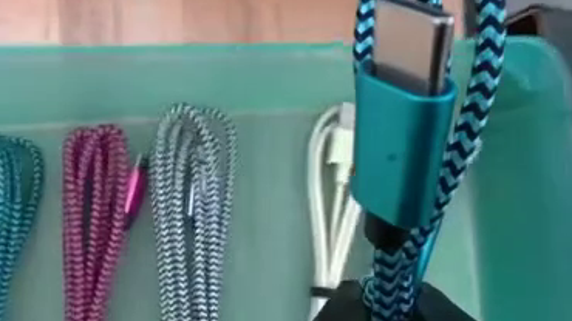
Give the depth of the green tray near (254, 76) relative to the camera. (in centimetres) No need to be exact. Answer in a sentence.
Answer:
The camera sees the green tray near (254, 76) at a depth of 19 centimetres.
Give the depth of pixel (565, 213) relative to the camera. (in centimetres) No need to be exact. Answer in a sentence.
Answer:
The camera sees pixel (565, 213) at a depth of 20 centimetres.
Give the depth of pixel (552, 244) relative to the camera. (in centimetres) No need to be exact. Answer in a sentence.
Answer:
The camera sees pixel (552, 244) at a depth of 20 centimetres.
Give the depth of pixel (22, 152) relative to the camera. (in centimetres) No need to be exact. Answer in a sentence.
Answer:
The camera sees pixel (22, 152) at a depth of 18 centimetres.
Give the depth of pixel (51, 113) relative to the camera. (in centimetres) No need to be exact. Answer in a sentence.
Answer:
The camera sees pixel (51, 113) at a depth of 19 centimetres.
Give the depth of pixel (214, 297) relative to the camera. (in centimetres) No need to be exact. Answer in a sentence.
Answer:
The camera sees pixel (214, 297) at a depth of 19 centimetres.
